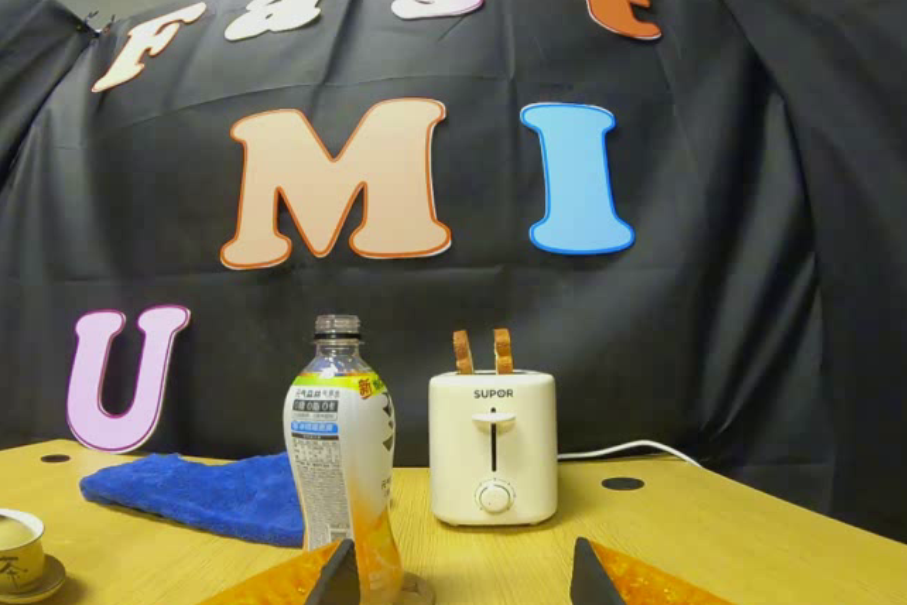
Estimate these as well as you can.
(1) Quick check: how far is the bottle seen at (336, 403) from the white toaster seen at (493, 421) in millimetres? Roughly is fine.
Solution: 200
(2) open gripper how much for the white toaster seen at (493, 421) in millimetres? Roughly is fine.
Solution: 119
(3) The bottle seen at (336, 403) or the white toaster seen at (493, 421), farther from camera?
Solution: white toaster
